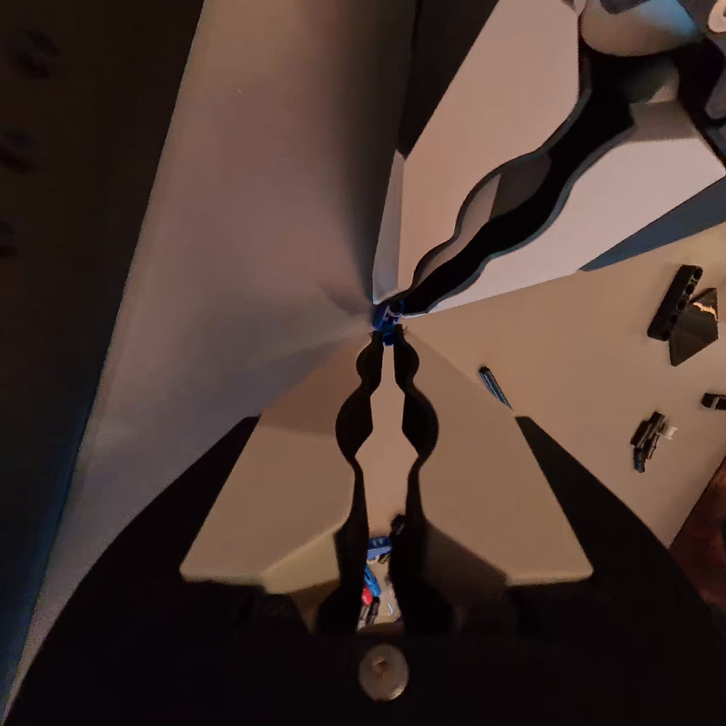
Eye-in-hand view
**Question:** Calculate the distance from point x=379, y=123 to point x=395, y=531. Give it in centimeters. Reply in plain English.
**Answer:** Around 17.4 centimeters, point to point.

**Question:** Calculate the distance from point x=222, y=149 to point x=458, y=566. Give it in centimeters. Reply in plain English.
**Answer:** Around 13.5 centimeters, point to point.

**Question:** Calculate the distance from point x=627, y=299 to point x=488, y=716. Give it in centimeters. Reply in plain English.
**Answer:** Around 21.1 centimeters, point to point.

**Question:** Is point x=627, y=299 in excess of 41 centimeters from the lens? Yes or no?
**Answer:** No

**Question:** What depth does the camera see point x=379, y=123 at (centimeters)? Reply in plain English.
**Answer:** About 14.8 centimeters from the camera.

